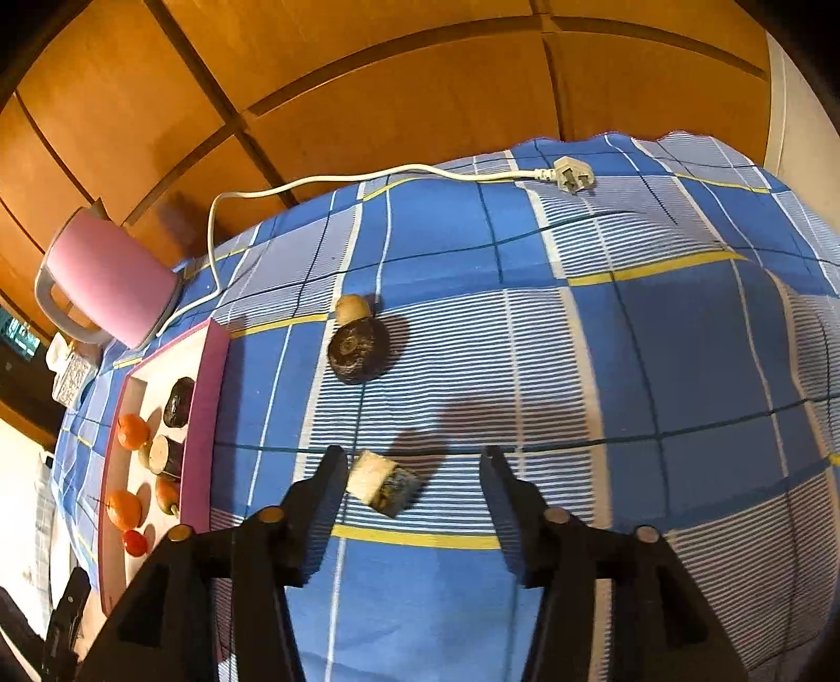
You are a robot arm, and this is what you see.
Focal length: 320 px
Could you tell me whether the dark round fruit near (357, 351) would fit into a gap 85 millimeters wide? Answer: yep
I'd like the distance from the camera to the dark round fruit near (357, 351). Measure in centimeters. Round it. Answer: 19 centimeters
